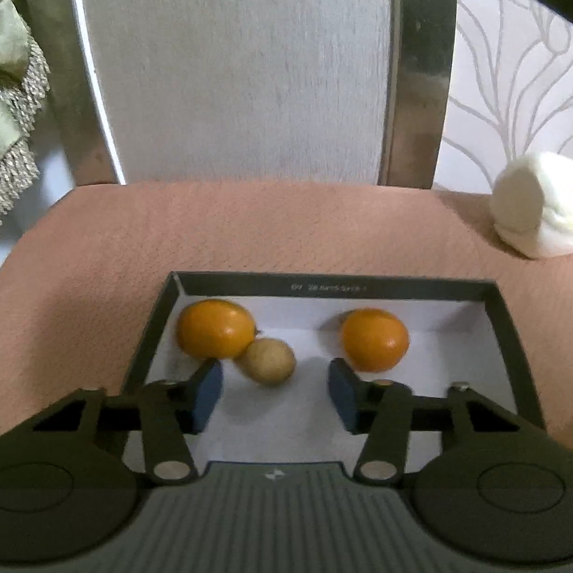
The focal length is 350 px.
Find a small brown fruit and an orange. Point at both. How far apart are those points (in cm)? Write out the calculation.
Small brown fruit: pixel (267, 361), depth ≈ 16.0 cm
Orange: pixel (374, 338), depth ≈ 15.8 cm
Offset across the image ≈ 5.1 cm
Depth offset = 16.0 - 15.8 = 0.2 cm
Total distance = √(offset across the image² + depth offset²) = √(5.1² + 0.2²) = 5.1 cm
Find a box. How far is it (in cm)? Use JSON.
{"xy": [462, 332], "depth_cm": 17.7}
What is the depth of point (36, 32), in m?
0.207
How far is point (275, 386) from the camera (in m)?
0.168
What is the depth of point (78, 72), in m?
0.247
